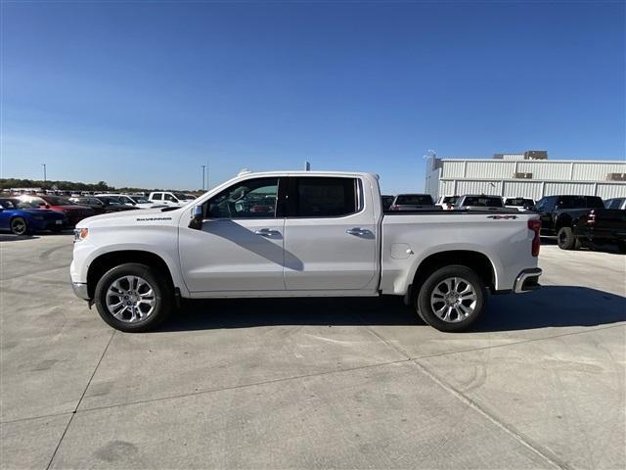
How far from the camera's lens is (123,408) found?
3352 millimetres

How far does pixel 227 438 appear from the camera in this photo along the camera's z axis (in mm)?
2951

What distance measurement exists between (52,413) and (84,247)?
2209 mm

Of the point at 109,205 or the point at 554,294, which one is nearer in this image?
the point at 554,294

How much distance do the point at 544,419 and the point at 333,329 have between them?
249 centimetres

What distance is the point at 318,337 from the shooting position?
4922 millimetres

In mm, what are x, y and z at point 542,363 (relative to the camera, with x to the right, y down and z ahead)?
(2262, 1268, 4242)

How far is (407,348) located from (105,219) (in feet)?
12.3

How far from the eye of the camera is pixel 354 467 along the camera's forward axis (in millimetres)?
2648

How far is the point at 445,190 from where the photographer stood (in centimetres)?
3562

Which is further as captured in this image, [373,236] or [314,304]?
[314,304]

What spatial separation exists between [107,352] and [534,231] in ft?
16.5

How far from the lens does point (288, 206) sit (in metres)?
5.12

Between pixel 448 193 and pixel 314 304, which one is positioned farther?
pixel 448 193

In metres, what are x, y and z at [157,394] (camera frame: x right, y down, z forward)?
(-1.29, 1.33, 3.59)

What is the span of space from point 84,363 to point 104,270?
1345 mm

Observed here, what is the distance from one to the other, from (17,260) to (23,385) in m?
7.89

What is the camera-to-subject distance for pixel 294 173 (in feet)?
17.1

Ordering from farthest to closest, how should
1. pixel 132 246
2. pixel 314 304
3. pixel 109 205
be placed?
pixel 109 205
pixel 314 304
pixel 132 246

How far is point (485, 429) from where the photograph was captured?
307cm

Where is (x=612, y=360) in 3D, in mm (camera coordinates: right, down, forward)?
(3040, 1275, 4363)

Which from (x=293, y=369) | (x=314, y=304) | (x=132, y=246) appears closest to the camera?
(x=293, y=369)

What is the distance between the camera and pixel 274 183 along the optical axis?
17.0 ft
